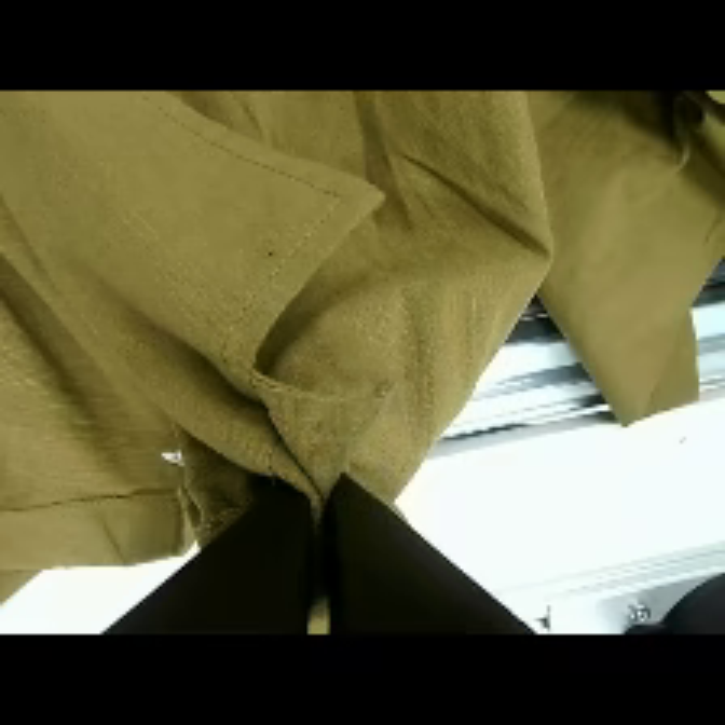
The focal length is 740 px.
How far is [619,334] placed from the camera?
0.34m

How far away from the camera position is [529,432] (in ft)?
1.15

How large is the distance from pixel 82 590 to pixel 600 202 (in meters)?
0.29

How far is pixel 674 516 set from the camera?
14.42 inches

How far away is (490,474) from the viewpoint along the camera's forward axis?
354 mm

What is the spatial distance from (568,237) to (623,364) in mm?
64

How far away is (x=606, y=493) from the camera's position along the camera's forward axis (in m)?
0.36

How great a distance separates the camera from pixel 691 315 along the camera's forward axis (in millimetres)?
342

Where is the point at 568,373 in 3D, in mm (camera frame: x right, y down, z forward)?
(119, -13, 348)

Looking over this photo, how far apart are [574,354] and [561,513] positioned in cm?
7.8

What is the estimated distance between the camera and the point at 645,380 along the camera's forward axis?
34.1cm

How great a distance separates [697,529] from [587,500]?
59 millimetres

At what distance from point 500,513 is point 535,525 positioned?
19 mm

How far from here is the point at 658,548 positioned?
367 mm

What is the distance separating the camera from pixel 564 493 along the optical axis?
1.179 ft

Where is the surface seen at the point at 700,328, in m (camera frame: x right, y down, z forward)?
(0.182, -0.035, 0.350)

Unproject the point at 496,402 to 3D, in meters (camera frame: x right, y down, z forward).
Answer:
(0.086, 0.000, 0.347)

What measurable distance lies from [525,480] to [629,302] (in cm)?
9.4
